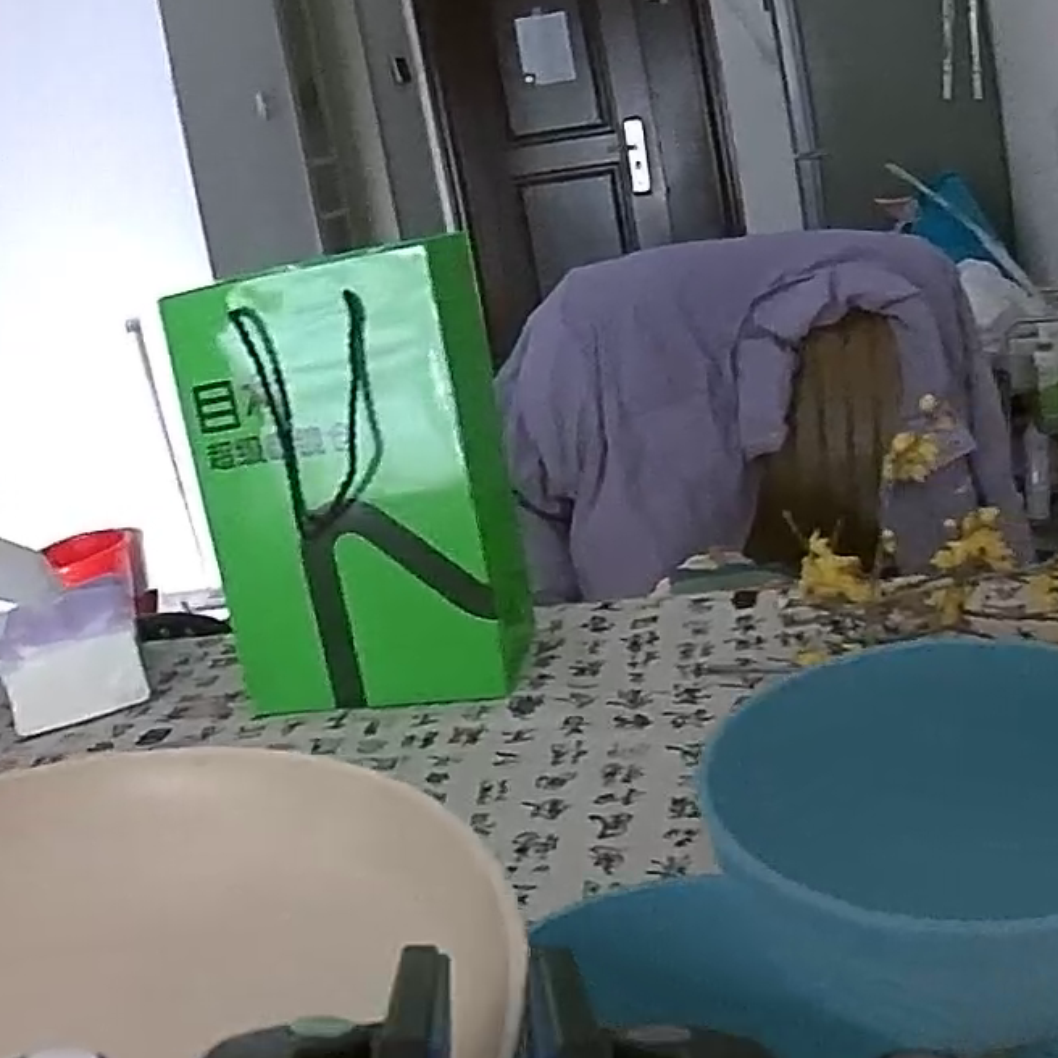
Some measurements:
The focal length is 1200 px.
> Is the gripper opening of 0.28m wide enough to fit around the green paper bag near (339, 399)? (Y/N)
Y
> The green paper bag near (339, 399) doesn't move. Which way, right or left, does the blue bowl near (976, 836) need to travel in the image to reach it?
left
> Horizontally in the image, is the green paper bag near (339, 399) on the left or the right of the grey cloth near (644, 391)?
left
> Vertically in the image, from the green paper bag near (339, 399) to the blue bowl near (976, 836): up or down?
down
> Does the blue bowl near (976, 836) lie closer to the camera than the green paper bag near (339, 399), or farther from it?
closer
